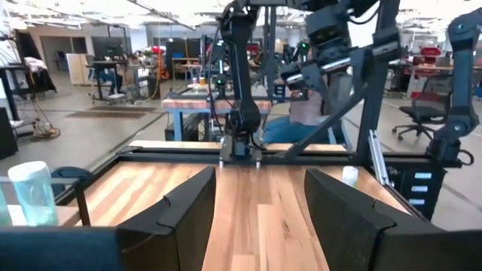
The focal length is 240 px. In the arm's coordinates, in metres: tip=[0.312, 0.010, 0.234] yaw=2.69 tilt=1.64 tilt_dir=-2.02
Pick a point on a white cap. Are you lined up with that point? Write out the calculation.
White cap: at (31, 170)
Going straight down, the gripper lands: below the picture
Offset right in the picture ≈ -0.201 m
Offset up in the picture ≈ 0.099 m
Picture right, in the arm's axes = (cos(yaw), sin(yaw)) = (cos(2.69), sin(2.69)) = (-0.900, 0.436)
Picture up, in the arm's axes = (-sin(yaw), cos(yaw)) = (-0.436, -0.900)
Move = offset right × picture right + offset up × picture up = -0.201 × (-0.900, 0.436) + 0.099 × (-0.436, -0.900) = (0.138, -0.177) m
New position = tip + move = (0.312, 0.010) + (0.138, -0.177) = (0.450, -0.167) m
Length of the move = √(0.138² + (-0.177)²) = 0.224 m
Lined up (within 0.02 m)? 0.224 ≥ 0.02, so no
